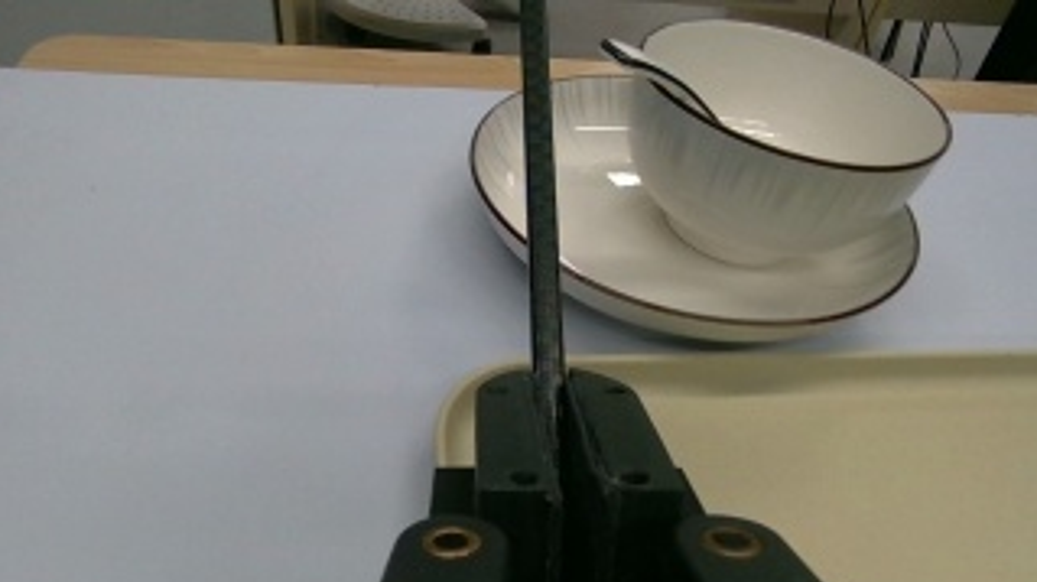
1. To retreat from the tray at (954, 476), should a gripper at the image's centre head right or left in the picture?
Left.
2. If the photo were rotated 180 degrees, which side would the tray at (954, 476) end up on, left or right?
Left.
